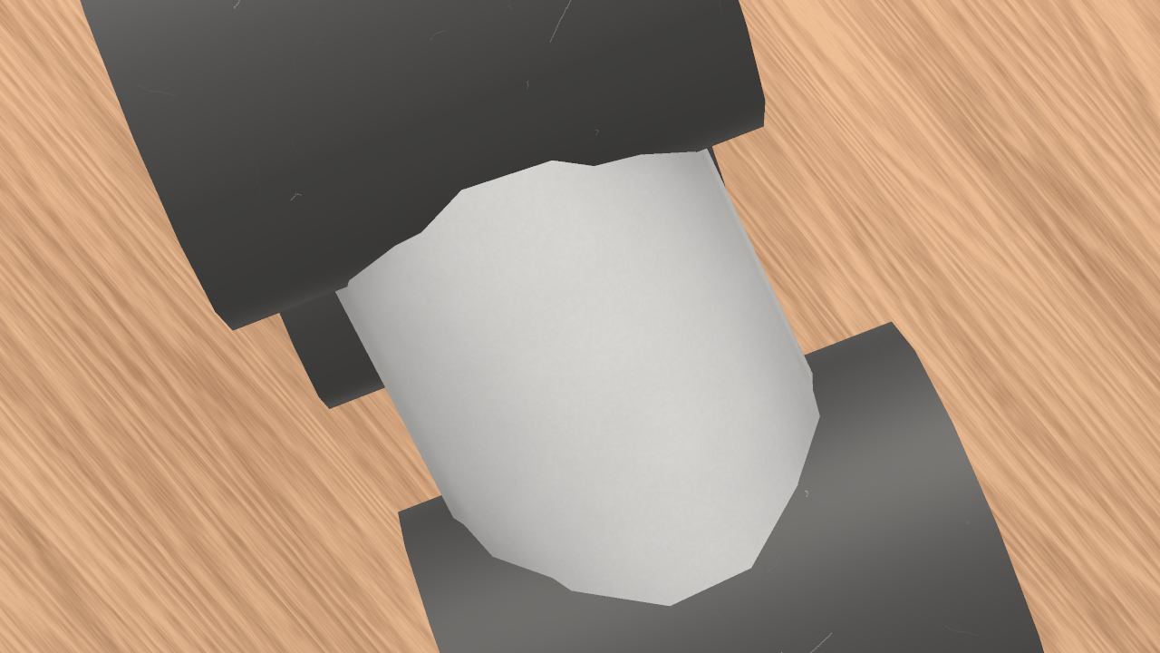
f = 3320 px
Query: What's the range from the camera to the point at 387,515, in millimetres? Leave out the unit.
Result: 911
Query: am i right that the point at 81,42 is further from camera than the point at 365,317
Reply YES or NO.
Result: YES
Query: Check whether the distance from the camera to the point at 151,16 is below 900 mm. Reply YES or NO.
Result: YES
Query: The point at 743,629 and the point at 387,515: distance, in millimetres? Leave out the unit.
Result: 341
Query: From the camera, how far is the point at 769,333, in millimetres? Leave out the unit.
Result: 589
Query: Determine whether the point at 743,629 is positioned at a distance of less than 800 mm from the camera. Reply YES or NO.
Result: YES
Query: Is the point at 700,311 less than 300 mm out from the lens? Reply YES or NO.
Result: NO
